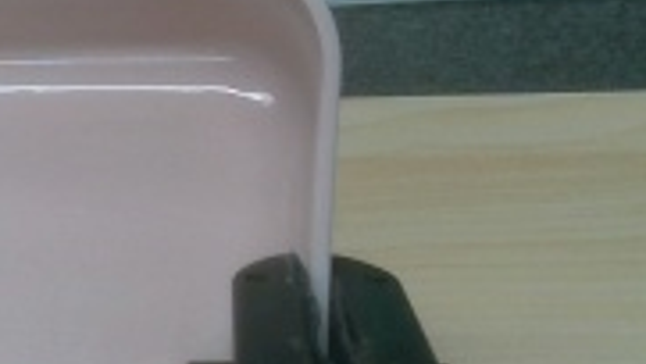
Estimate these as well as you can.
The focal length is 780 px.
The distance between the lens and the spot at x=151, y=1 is 16.9 centimeters.
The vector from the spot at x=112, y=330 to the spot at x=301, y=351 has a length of 9.2 centimeters.
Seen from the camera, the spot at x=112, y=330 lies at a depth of 16.2 centimeters.
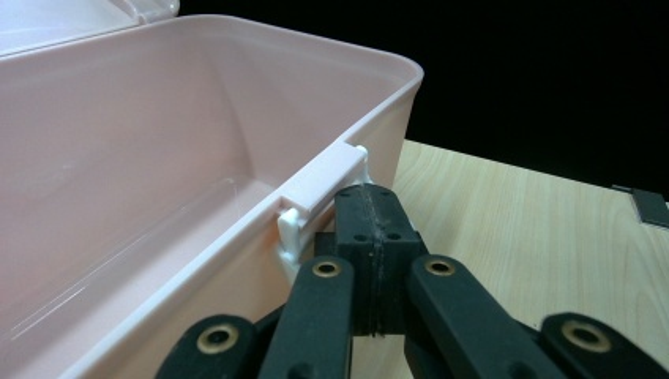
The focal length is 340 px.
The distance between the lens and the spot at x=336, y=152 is 11.4 centimeters.
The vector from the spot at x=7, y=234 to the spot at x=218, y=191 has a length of 13.1 centimeters.
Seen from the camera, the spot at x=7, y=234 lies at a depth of 18.0 centimeters.
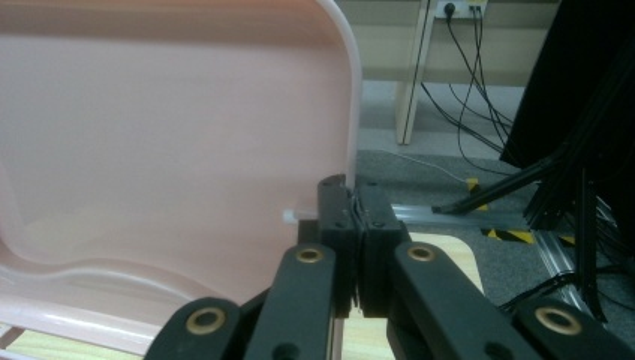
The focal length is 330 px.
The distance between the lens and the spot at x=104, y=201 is 20.1 centimeters.
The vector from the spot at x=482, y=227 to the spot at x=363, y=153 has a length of 59.5 centimeters.
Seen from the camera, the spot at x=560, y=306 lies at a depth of 5.7 centimeters.
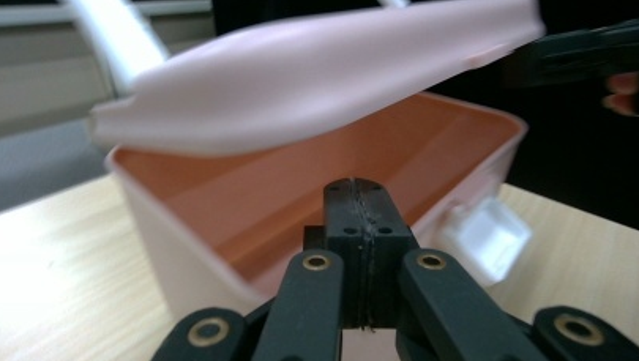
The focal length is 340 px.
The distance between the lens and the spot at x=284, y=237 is 31.1 centimeters.
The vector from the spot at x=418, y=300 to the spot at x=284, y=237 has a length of 25.7 centimeters.
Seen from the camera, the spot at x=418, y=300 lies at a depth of 6.0 centimeters.
